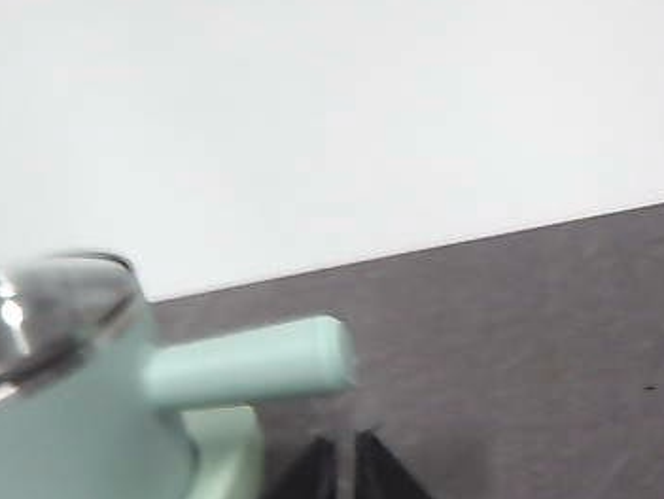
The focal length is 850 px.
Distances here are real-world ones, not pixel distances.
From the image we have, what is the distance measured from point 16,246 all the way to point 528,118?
0.480 metres

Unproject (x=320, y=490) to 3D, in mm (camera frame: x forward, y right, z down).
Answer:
(102, -1, 29)

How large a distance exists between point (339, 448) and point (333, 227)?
12.34 inches

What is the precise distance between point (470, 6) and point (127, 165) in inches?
12.83

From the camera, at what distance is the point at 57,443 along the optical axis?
309 mm

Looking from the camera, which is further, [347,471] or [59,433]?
[347,471]

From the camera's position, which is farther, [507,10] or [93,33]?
[93,33]

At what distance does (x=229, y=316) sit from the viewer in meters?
0.718

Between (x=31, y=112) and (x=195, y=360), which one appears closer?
(x=195, y=360)

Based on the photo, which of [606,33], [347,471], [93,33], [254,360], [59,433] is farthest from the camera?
[93,33]

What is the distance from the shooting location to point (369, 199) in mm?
748

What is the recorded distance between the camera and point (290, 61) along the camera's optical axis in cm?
71.7

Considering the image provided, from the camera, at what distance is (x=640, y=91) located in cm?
69.1

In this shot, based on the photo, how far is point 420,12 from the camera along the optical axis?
0.692 metres

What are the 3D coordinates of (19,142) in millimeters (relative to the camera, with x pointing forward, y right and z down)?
(767, -278, -95)

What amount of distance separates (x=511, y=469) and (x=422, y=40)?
0.398 metres

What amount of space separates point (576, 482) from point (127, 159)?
507 mm

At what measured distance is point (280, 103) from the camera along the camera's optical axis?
73.0cm

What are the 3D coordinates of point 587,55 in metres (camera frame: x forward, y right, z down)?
(0.687, 0.205, -0.156)

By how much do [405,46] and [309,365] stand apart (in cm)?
43.9

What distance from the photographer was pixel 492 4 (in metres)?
0.684

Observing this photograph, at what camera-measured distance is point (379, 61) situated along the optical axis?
709mm

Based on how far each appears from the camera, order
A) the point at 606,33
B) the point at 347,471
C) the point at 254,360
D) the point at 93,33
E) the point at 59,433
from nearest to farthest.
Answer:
the point at 59,433 → the point at 254,360 → the point at 347,471 → the point at 606,33 → the point at 93,33
